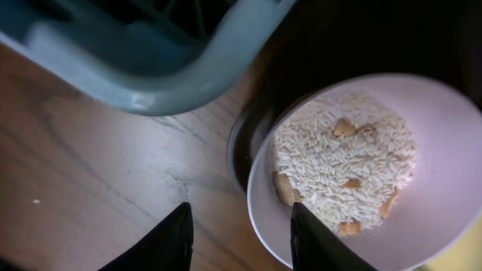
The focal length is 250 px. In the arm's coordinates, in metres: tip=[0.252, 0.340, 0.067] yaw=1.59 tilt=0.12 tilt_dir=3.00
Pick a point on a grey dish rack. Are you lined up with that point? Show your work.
Grey dish rack: pixel (151, 68)
Going straight down, the gripper lands at: (237, 158)
Error right in the image ≈ -0.023 m
Error up in the image ≈ 0.059 m
Image right, in the arm's axes = (cos(yaw), sin(yaw)) = (cos(1.59), sin(1.59)) = (-0.019, 1.000)
Image up, in the arm's axes = (-sin(yaw), cos(yaw)) = (-1.000, -0.019)
Move = error right * image right + error up * image up = -0.023 * (-0.019, 1.000) + 0.059 * (-1.000, -0.019) = (-0.059, -0.024) m
New position = tip + move = (0.252, 0.340) + (-0.059, -0.024) = (0.193, 0.316) m
Distance to move = sqrt((-0.059)^2 + (-0.024)^2) = 0.064 m
Lined up (within 0.02 m)? 0.064 >= 0.02, so no
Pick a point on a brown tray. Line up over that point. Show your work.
Brown tray: pixel (241, 143)
Going straight down, the gripper lands at: (237, 158)
Error right in the image ≈ 0.002 m
Error up in the image ≈ 0.009 m
Image right, in the arm's axes = (cos(yaw), sin(yaw)) = (cos(1.59), sin(1.59)) = (-0.019, 1.000)
Image up, in the arm's axes = (-sin(yaw), cos(yaw)) = (-1.000, -0.019)
Move = error right * image right + error up * image up = 0.002 * (-0.019, 1.000) + 0.009 * (-1.000, -0.019) = (-0.009, 0.002) m
New position = tip + move = (0.252, 0.340) + (-0.009, 0.002) = (0.243, 0.342) m
Distance to move = sqrt((-0.009)^2 + 0.002^2) = 0.009 m
Already lined up (within 0.02 m)? 0.009 < 0.02, so yes
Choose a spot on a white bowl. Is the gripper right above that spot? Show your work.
White bowl: pixel (452, 135)
Going straight down, the gripper lands at: (237, 158)
Error right in the image ≈ 0.122 m
Error up in the image ≈ 0.019 m
Image right, in the arm's axes = (cos(yaw), sin(yaw)) = (cos(1.59), sin(1.59)) = (-0.019, 1.000)
Image up, in the arm's axes = (-sin(yaw), cos(yaw)) = (-1.000, -0.019)
Move = error right * image right + error up * image up = 0.122 * (-0.019, 1.000) + 0.019 * (-1.000, -0.019) = (-0.021, 0.122) m
New position = tip + move = (0.252, 0.340) + (-0.021, 0.122) = (0.231, 0.462) m
Distance to move = sqrt((-0.021)^2 + 0.122^2) = 0.124 m
Lined up (within 0.02 m)? 0.124 >= 0.02, so no
